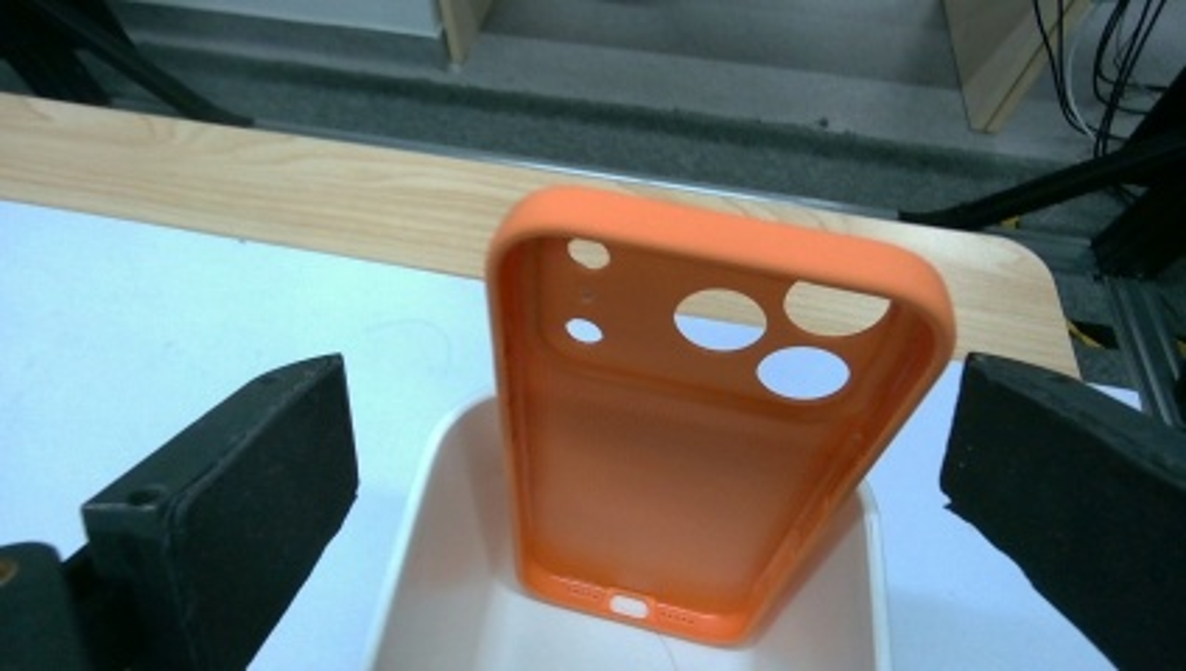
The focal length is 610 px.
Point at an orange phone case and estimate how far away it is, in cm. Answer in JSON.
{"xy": [686, 468], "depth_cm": 13.8}
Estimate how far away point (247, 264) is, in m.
0.282
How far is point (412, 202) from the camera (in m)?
0.332
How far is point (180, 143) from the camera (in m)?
0.358
